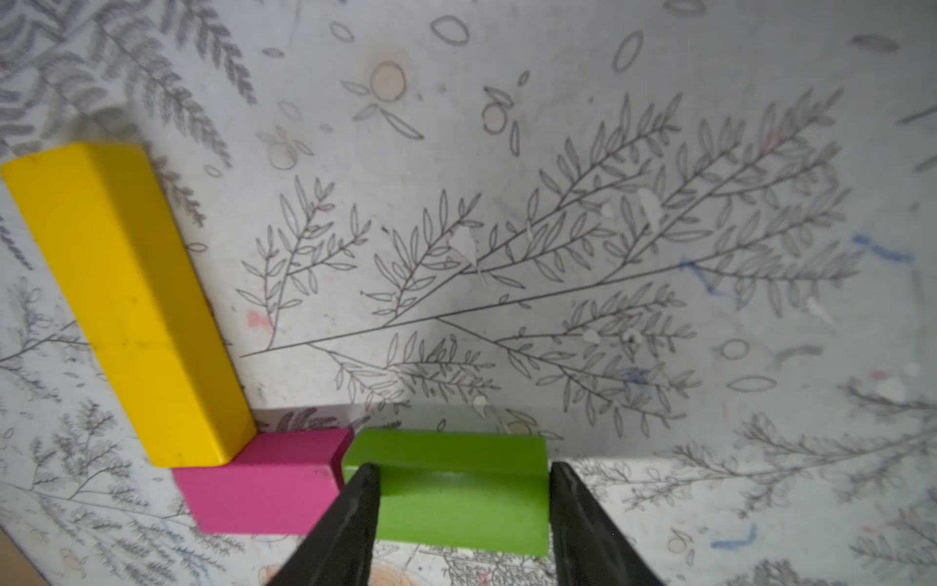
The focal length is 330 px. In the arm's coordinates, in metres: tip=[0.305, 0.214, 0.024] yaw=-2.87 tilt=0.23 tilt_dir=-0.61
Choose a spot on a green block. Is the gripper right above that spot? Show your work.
Green block: pixel (463, 485)
Where the gripper would land: (466, 480)
Gap right in the picture ≈ 0.000 m
Gap up in the picture ≈ 0.000 m
Picture right, in the arm's axes = (cos(yaw), sin(yaw)) = (cos(-2.87), sin(-2.87)) = (-0.963, -0.268)
Picture up, in the arm's axes = (-sin(yaw), cos(yaw)) = (0.268, -0.963)
Move = gap right × picture right + gap up × picture up = 0.000 × (-0.963, -0.268) + 0.000 × (0.268, -0.963) = (0.000, 0.000) m
Target = tip + move = (0.305, 0.214) + (0.000, 0.000) = (0.305, 0.214) m
Distance to move = √(0.000² + 0.000²) = 0.000 m
Lined up (within 0.02 m)? 0.000 < 0.02, so yes
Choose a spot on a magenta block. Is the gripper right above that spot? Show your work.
Magenta block: pixel (271, 493)
Where the gripper would land: (466, 480)
Gap right in the picture ≈ -0.063 m
Gap up in the picture ≈ -0.013 m
Picture right, in the arm's axes = (cos(yaw), sin(yaw)) = (cos(-2.87), sin(-2.87)) = (-0.963, -0.268)
Picture up, in the arm's axes = (-sin(yaw), cos(yaw)) = (0.268, -0.963)
Move = gap right × picture right + gap up × picture up = -0.063 × (-0.963, -0.268) + (-0.013) × (0.268, -0.963) = (0.057, 0.029) m
Target = tip + move = (0.305, 0.214) + (0.057, 0.029) = (0.362, 0.243) m
Distance to move = √(0.057² + 0.029²) = 0.064 m
Lined up (within 0.02 m)? 0.064 ≥ 0.02, so no
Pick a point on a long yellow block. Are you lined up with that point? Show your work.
Long yellow block: pixel (86, 190)
Where the gripper would land: (466, 480)
Gap right in the picture ≈ -0.095 m
Gap up in the picture ≈ 0.074 m
Picture right, in the arm's axes = (cos(yaw), sin(yaw)) = (cos(-2.87), sin(-2.87)) = (-0.963, -0.268)
Picture up, in the arm's axes = (-sin(yaw), cos(yaw)) = (0.268, -0.963)
Move = gap right × picture right + gap up × picture up = -0.095 × (-0.963, -0.268) + 0.074 × (0.268, -0.963) = (0.111, -0.046) m
Target = tip + move = (0.305, 0.214) + (0.111, -0.046) = (0.416, 0.168) m
Distance to move = √(0.111² + (-0.046)²) = 0.120 m
Lined up (within 0.02 m)? 0.120 ≥ 0.02, so no
